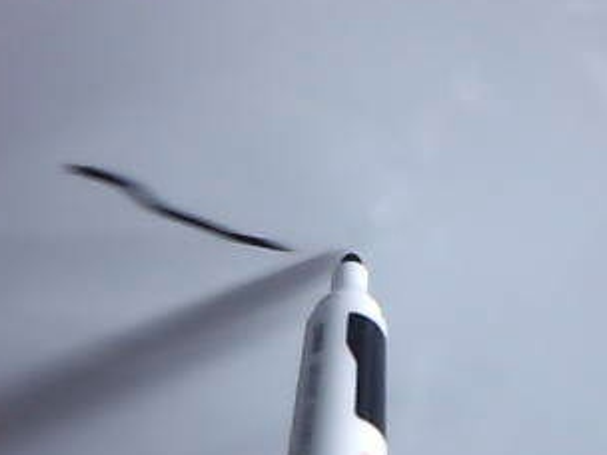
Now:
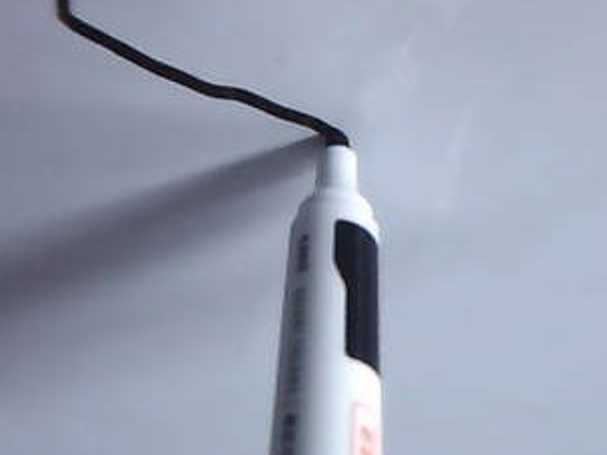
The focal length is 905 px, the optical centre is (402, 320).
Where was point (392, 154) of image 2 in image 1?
out of view
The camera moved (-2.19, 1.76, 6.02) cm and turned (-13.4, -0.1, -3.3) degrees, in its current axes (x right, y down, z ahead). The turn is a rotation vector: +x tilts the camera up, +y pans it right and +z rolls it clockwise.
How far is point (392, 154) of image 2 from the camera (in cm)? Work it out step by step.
Same point in image 1: out of view, so can't triangulate
Depth by eye ≈ 16.5 cm
